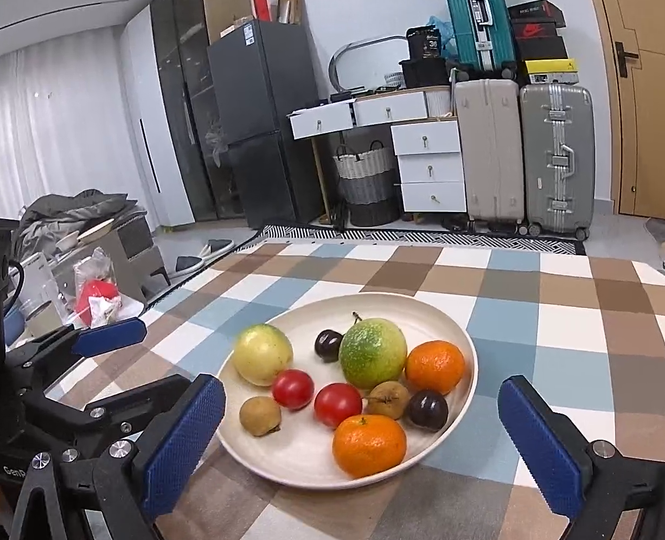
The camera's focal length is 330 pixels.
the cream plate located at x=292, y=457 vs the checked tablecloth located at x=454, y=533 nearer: The checked tablecloth
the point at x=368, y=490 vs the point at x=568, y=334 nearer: The point at x=368, y=490
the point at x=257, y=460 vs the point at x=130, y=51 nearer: The point at x=257, y=460
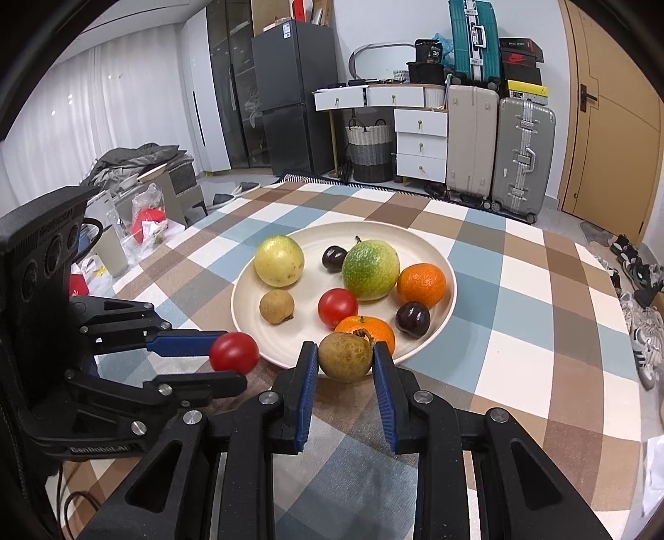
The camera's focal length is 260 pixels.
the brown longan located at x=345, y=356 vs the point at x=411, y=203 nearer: The brown longan located at x=345, y=356
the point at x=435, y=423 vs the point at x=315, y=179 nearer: The point at x=435, y=423
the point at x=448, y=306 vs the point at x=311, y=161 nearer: The point at x=448, y=306
